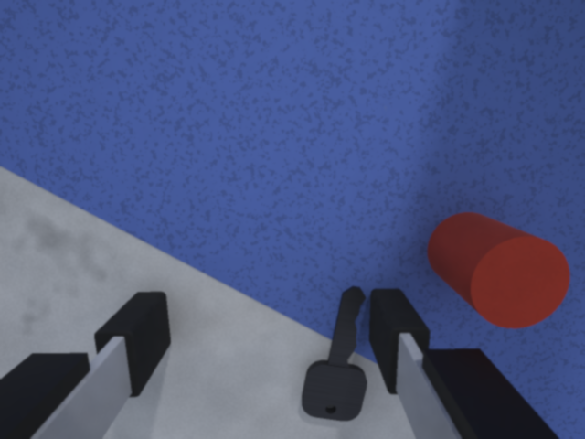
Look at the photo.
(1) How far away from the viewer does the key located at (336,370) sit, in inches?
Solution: 5.1 in.
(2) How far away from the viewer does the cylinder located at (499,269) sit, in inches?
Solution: 3.6 in.
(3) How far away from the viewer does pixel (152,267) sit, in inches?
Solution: 4.9 in.
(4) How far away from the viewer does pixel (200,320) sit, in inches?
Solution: 5.1 in.
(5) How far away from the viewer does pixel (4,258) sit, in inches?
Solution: 4.9 in.
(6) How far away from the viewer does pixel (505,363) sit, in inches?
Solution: 5.2 in.
